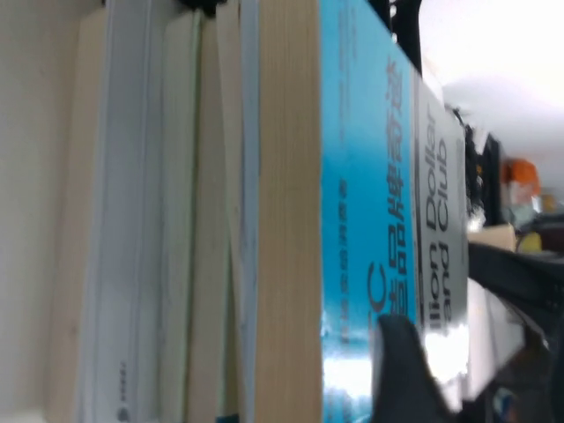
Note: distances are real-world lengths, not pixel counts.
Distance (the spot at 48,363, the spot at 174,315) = 62 mm
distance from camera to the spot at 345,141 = 209 mm
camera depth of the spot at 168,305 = 229 mm
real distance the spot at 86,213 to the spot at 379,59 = 149 mm
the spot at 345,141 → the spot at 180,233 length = 81 mm
